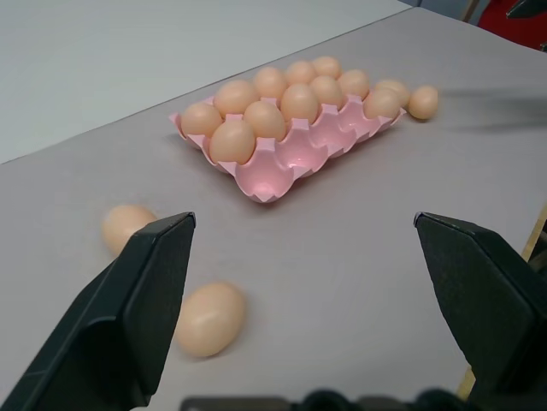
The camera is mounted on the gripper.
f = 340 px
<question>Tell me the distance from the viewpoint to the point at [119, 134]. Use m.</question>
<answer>0.307</answer>
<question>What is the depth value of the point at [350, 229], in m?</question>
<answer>0.267</answer>
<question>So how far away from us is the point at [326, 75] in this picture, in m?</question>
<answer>0.345</answer>
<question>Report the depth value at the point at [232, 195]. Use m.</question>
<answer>0.277</answer>
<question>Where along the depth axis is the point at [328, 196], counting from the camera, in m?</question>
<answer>0.290</answer>
